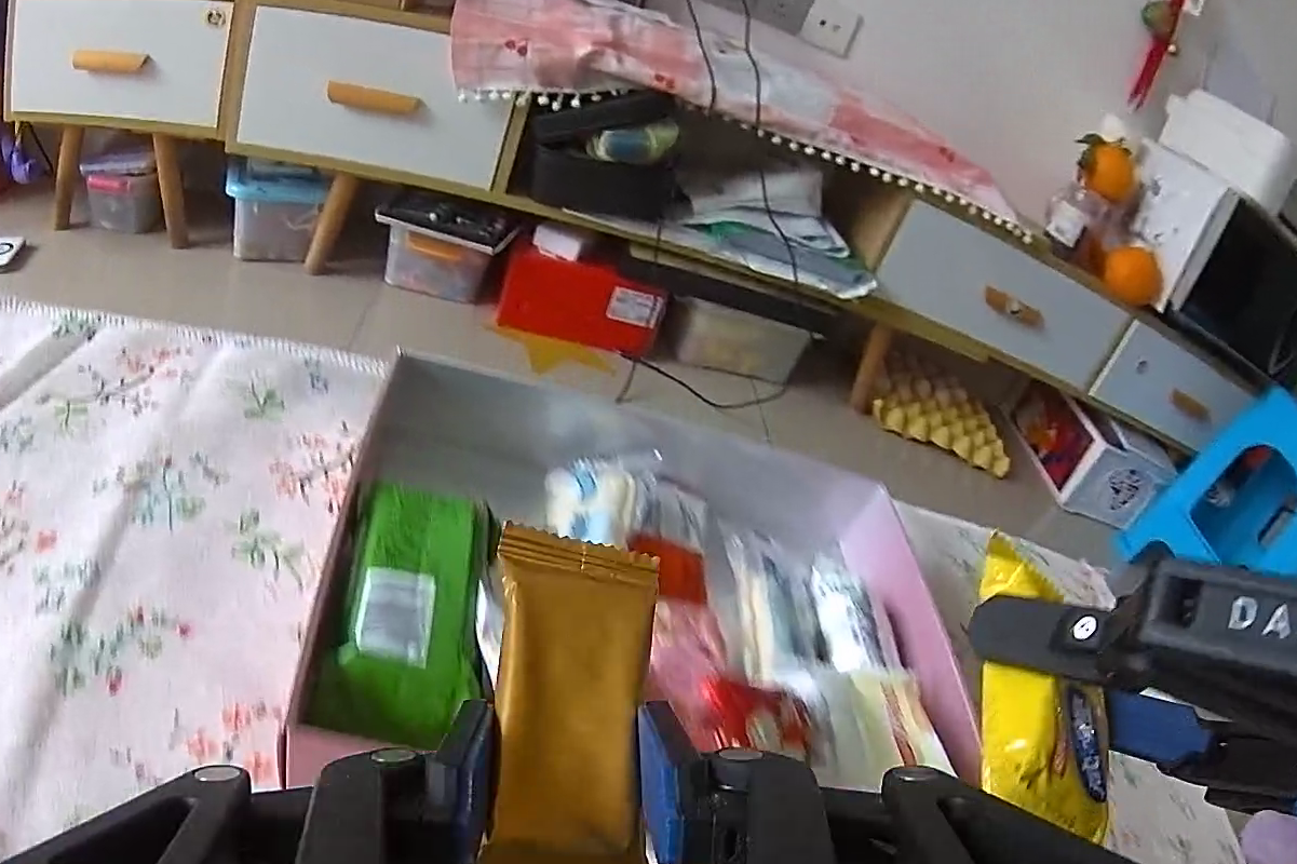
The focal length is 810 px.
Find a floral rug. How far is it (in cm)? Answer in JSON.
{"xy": [31, 503], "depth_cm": 26.7}
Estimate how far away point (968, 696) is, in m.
0.287
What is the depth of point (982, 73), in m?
1.027
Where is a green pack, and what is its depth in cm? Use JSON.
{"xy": [408, 621], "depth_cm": 22.8}
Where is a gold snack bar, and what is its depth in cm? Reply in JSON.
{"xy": [566, 686], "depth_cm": 14.9}
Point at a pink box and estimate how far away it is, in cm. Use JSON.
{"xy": [916, 578], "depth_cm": 33.6}
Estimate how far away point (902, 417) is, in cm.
120.1
